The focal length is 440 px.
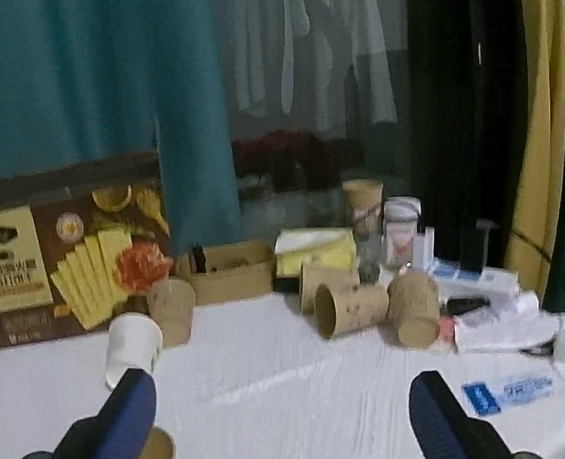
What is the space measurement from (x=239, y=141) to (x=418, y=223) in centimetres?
62.4

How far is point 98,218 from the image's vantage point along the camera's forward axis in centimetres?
60.1

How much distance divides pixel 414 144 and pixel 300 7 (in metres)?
0.60

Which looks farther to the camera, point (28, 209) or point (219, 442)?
point (28, 209)

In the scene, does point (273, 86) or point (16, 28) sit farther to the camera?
point (273, 86)

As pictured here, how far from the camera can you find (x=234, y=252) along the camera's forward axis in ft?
2.60

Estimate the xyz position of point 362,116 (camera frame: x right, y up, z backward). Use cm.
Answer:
(28.9, 41.2, -154.8)

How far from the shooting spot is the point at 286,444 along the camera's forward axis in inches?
15.64

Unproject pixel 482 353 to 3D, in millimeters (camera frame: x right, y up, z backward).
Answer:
(255, -154, -500)

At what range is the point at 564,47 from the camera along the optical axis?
33.27 inches

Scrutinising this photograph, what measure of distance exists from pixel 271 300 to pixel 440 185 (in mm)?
838

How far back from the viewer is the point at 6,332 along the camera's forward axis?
0.59 m

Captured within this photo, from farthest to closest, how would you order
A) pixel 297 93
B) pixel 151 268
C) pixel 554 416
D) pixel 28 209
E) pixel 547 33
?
1. pixel 297 93
2. pixel 547 33
3. pixel 151 268
4. pixel 28 209
5. pixel 554 416

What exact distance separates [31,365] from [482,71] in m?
1.24

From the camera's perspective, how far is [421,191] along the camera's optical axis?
138.9 centimetres

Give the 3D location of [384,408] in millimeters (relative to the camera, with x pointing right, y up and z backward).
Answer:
(110, -191, -435)

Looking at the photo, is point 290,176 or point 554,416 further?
point 290,176

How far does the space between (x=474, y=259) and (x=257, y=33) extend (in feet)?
3.12

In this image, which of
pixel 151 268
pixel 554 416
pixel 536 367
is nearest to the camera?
pixel 554 416

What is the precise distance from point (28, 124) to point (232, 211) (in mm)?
394

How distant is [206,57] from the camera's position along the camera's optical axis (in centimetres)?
65.3

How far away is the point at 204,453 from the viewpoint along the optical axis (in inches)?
15.36

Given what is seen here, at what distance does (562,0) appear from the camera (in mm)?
799
